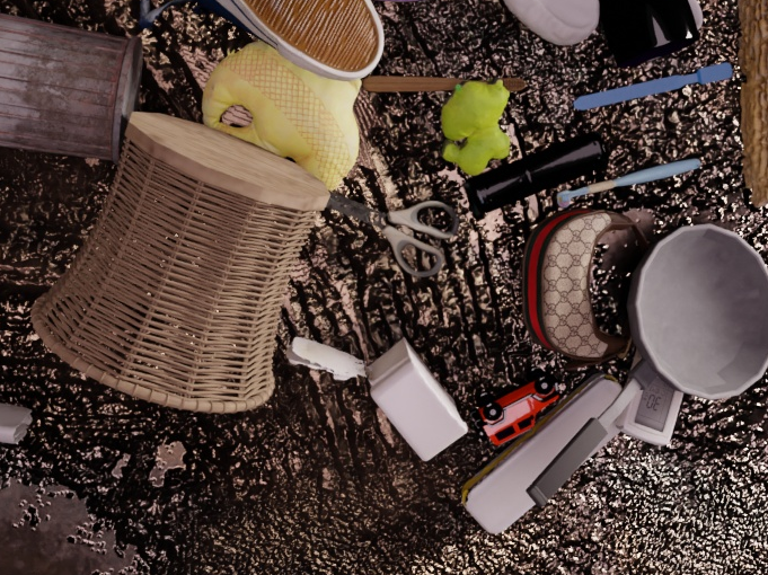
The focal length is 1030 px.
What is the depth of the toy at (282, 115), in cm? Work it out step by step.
Edges: (211, 72), (359, 150)
True span across the view ≈ 16.4 cm
Apparent span = √((359 - 211)² + (150 - 72)²) = 167 px
Depth = focal length · true span / apparent span = 1030 · 16.4 / 167 = 101.1 cm
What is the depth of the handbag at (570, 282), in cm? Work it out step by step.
Edges: (584, 209), (584, 363)
True span across the view ≈ 15.9 cm
Apparent span = 363 - 209 = 154 px
Depth = focal length · true span / apparent span = 1030 · 15.9 / 154 = 106.3 cm
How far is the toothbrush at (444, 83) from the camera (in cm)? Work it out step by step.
Edges: (362, 83), (526, 83)
True span across the view ≈ 16.5 cm
Apparent span = 526 - 362 = 164 px
Depth = focal length · true span / apparent span = 1030 · 16.5 / 164 = 103.6 cm
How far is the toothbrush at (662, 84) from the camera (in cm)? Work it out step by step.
Edges: (572, 105), (732, 69)
True span across the view ≈ 16.9 cm
Apparent span = √((732 - 572)² + (105 - 69)²) = 164 px
Depth = focal length · true span / apparent span = 1030 · 16.9 / 164 = 106.1 cm
